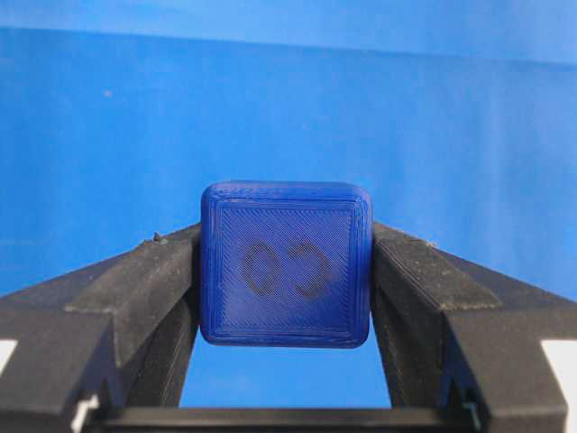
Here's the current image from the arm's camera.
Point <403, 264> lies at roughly 121 millimeters from the camera.
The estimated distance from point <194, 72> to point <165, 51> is 23 millimeters.
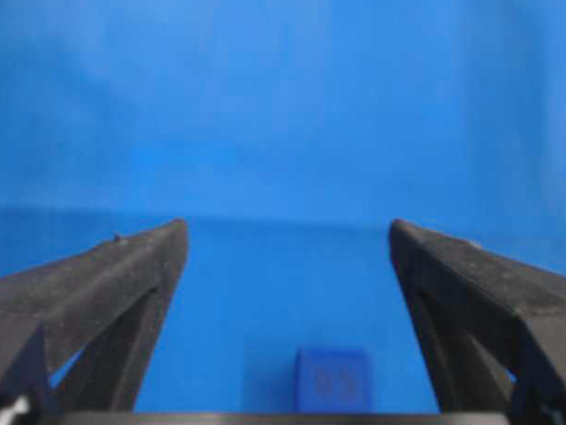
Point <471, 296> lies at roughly 106 millimeters from the camera.
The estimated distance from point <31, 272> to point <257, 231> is 269 millimeters.
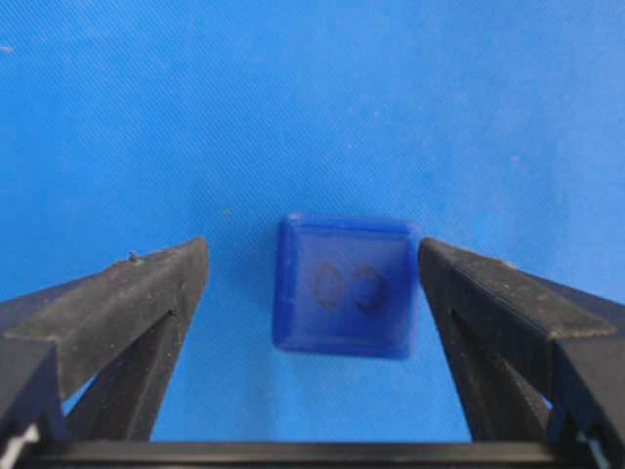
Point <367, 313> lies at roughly 173 millimeters from the camera.
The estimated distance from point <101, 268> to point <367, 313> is 92 millimeters.
